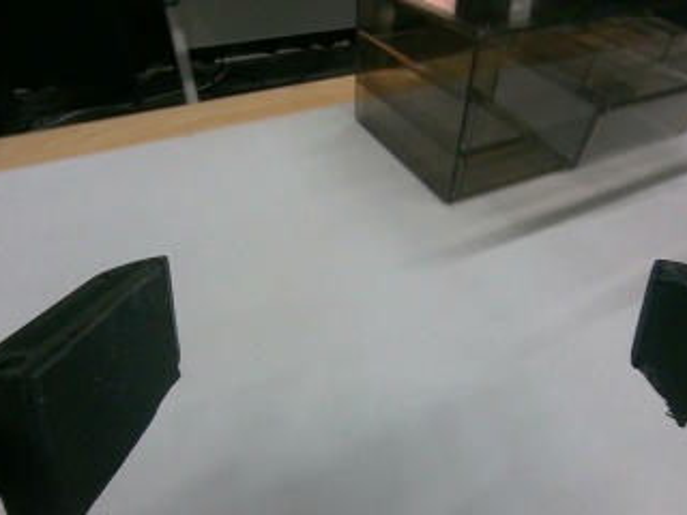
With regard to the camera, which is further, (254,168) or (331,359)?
(254,168)

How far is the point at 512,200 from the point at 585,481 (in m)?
0.183

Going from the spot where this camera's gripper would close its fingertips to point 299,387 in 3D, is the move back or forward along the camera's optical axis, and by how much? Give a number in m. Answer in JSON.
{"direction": "forward", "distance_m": 0.091}

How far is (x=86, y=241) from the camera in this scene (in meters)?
0.276

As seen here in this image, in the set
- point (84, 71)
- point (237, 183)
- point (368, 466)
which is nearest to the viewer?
point (368, 466)

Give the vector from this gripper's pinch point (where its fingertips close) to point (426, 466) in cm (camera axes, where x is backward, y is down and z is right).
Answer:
(-6.5, 7.3, 1.8)

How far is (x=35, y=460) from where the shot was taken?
0.059 metres

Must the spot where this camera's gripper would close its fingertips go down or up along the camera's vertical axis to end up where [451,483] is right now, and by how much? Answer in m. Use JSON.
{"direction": "down", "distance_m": 0.078}

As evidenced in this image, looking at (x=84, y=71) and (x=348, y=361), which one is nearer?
(x=348, y=361)

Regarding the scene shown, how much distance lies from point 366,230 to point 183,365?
0.128 meters

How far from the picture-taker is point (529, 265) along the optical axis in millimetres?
261

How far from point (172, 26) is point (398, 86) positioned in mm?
1431

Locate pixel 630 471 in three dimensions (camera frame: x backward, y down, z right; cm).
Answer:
(-17.6, 8.3, 11.2)

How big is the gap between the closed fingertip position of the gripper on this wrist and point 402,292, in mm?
134

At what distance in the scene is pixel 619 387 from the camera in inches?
8.00

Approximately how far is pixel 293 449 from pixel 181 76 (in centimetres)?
165.1

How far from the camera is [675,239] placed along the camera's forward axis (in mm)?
277

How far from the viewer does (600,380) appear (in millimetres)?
206

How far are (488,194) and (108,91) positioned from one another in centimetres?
162.4

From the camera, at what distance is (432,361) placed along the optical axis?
0.214m

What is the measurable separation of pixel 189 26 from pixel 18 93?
674mm

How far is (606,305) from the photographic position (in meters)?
0.238

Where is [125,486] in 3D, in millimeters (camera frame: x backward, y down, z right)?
(-175, 85, -81)

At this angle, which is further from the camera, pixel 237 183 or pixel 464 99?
pixel 237 183

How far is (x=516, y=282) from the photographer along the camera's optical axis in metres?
0.251

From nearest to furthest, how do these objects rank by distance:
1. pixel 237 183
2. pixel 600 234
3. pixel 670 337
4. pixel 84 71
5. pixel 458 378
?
pixel 670 337 < pixel 458 378 < pixel 600 234 < pixel 237 183 < pixel 84 71

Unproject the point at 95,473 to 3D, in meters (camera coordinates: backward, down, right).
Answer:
(-0.067, 0.031, -0.035)
